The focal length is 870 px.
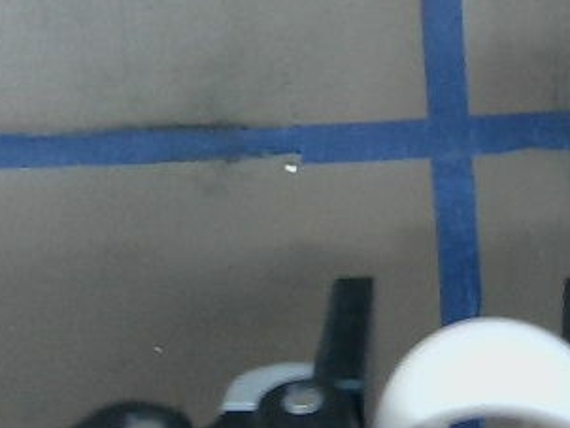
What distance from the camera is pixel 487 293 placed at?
21.2 cm

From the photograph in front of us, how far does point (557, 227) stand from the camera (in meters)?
0.206

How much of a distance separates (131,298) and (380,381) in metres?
0.065

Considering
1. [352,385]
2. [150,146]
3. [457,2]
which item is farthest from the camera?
[150,146]

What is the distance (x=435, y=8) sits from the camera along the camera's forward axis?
0.197m

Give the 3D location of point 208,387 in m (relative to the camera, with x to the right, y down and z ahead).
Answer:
(-0.019, 0.043, 0.229)

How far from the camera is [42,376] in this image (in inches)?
9.26

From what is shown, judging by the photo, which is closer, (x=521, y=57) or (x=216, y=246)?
(x=521, y=57)

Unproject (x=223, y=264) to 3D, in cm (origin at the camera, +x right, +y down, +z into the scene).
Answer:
(-1.5, 1.2, 22.1)

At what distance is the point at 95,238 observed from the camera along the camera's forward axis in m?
0.224

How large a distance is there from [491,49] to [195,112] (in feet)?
0.236

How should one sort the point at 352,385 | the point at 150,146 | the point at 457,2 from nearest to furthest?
the point at 352,385 → the point at 457,2 → the point at 150,146

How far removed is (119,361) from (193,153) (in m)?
0.057

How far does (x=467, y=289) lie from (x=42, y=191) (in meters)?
0.106

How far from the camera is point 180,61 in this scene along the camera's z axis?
0.688 feet

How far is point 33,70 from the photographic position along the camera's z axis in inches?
8.50

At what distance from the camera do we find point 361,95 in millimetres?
205

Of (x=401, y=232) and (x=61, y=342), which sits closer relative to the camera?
(x=401, y=232)

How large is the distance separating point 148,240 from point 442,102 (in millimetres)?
80

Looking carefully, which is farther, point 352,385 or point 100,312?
point 100,312

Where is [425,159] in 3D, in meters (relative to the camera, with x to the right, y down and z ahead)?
(0.033, -0.013, 0.206)

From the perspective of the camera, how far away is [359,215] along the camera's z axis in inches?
8.36
